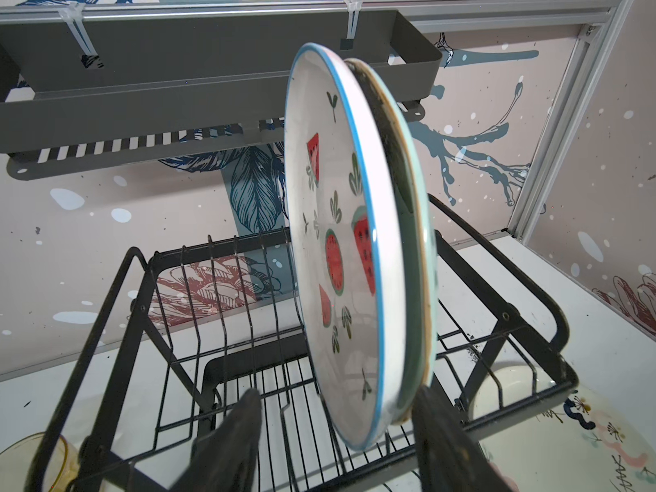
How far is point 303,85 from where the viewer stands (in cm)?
15.7

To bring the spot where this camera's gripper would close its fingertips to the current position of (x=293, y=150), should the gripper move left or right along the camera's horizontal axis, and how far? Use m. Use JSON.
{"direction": "left", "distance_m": 0.028}

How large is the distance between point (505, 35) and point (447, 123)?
0.14 metres

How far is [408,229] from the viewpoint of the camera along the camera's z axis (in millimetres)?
86

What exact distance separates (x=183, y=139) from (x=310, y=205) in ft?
0.47

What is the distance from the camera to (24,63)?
0.27 metres

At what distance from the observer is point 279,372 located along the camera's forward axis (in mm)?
411

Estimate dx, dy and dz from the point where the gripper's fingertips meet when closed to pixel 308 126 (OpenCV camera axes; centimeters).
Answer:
(-1.4, -12.1, 8.2)

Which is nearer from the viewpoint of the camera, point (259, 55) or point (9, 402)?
point (259, 55)

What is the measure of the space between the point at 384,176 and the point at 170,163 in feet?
1.35

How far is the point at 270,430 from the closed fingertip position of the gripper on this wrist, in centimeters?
31.8

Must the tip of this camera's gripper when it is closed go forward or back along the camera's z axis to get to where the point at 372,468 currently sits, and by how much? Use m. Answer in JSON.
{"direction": "forward", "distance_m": 0.035}

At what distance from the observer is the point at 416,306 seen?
0.09 meters

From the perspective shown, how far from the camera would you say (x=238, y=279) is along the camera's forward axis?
53.9 cm

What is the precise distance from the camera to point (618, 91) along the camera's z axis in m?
0.45

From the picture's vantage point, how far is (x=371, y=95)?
0.10 metres

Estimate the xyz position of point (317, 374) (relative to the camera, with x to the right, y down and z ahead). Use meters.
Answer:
(-0.007, 0.088, 0.205)

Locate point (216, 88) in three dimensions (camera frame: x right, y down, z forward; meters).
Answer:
(-0.088, -0.118, 0.220)

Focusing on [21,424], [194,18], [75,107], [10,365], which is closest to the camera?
[75,107]

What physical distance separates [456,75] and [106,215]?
1.920 ft

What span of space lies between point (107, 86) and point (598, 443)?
680mm

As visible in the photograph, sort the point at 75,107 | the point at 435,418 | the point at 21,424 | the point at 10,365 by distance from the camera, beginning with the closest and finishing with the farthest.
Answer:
the point at 435,418 → the point at 75,107 → the point at 21,424 → the point at 10,365

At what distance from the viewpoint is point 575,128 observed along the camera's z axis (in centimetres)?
52.7

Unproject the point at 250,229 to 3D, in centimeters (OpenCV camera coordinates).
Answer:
(-13.8, -2.8, 49.6)

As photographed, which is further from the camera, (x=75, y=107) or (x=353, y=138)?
(x=75, y=107)

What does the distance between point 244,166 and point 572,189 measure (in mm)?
653
